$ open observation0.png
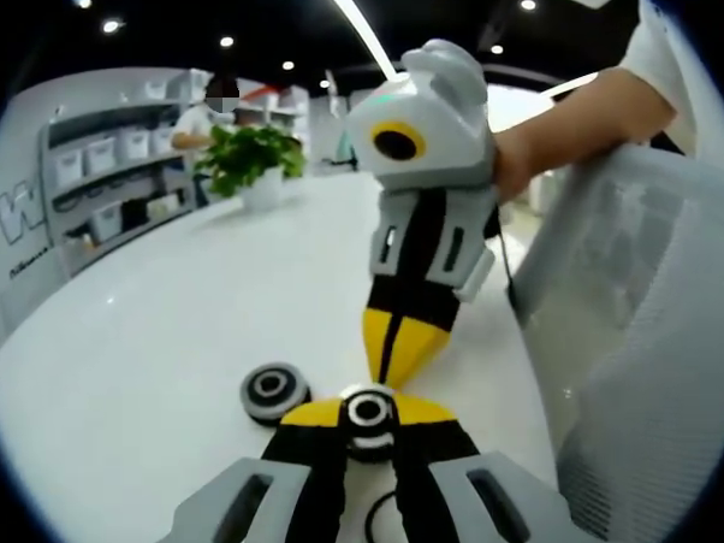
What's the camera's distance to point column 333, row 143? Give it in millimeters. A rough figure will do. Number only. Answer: 4609
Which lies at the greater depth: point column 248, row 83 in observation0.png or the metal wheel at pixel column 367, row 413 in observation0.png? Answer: point column 248, row 83 in observation0.png
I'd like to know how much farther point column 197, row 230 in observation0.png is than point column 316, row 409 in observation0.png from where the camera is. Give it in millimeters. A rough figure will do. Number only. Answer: 542
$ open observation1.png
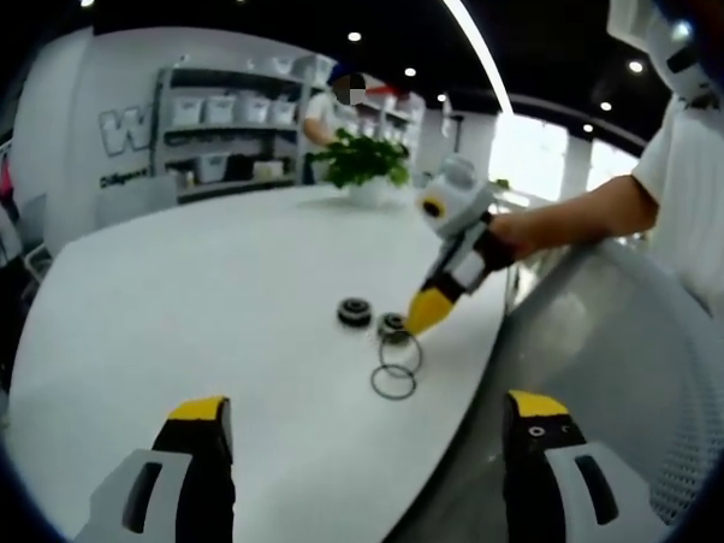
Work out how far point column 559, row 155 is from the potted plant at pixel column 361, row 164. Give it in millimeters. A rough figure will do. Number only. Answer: 4891
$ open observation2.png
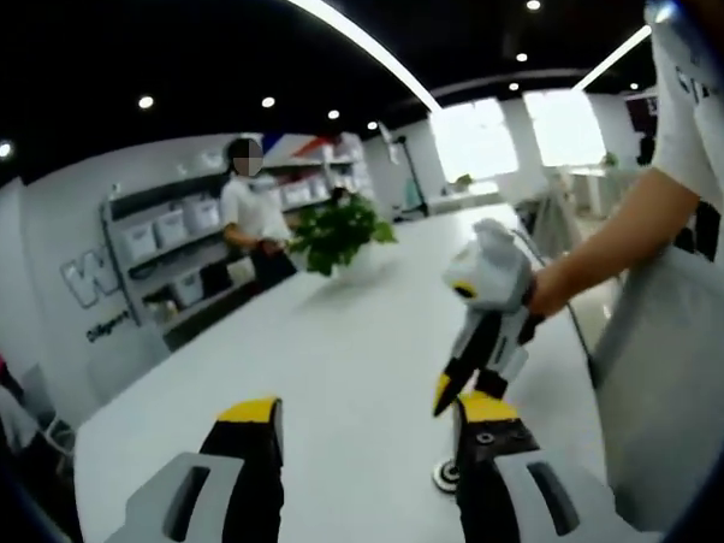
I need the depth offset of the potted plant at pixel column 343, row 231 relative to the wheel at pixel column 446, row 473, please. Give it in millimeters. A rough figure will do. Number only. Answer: 613
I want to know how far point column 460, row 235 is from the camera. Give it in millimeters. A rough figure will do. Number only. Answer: 1100
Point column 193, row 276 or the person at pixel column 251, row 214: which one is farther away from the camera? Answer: point column 193, row 276
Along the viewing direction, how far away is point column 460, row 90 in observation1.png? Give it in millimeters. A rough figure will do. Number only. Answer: 3803
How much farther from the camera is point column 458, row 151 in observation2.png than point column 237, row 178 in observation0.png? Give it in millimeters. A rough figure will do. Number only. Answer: 3708
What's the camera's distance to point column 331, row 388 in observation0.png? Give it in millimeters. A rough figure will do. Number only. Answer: 152
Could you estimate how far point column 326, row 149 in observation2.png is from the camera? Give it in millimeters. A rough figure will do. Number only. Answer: 3420
